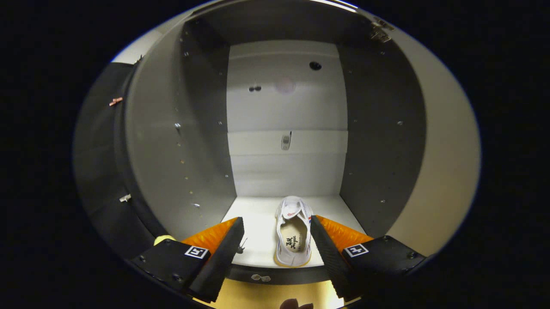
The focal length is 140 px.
Question: From the camera, how far is the point at (253,192)?
Answer: 43.7 cm.

Question: In this picture, how far from the camera is the point at (284,86)?
Answer: 34.1 cm.

Question: Okay, how far behind the shoe cabinet @ (258,223) does the white back panel @ (285,111) sit?
Answer: 6.9 cm.

Question: Depth check: is the point at (385,215) in front of the metal bracket @ (285,141) from the camera's point of view? (yes/no)
Answer: Yes.

Question: Looking at this photo, is the point at (267,90) farther from the camera than the point at (237,156)? (yes/no)
Answer: No.

Question: Need depth of the point at (383,106) from the camera.
Answer: 19.3 cm.

Question: Estimate the camera's range to the point at (375,74).
Answer: 18.0 cm.

